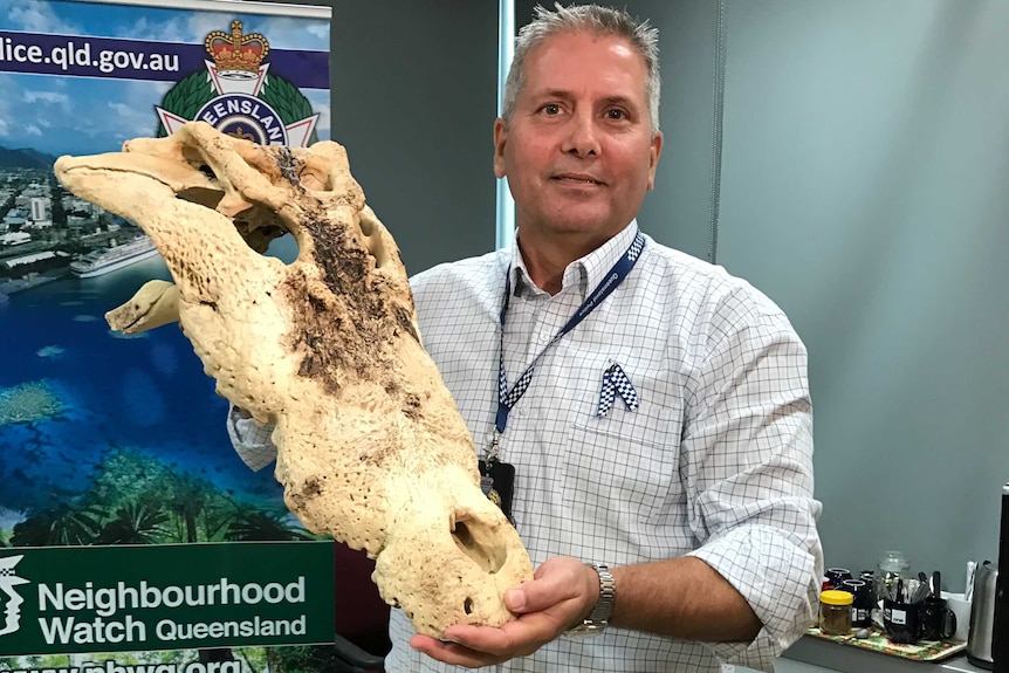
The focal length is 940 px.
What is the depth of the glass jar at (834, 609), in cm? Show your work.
Edges: (836, 589), (836, 635)
True size: about 15.6 cm
Apparent size = 635 - 589 = 46 px
Distance from the camera = focal length * true size / apparent size = 940 * 15.6 / 46 = 318.8 cm
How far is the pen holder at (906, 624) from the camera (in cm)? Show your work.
Edges: (903, 601), (903, 644)
True size: about 14.0 cm
Apparent size = 644 - 601 = 43 px
Distance from the camera = focal length * true size / apparent size = 940 * 14.0 / 43 = 306.0 cm
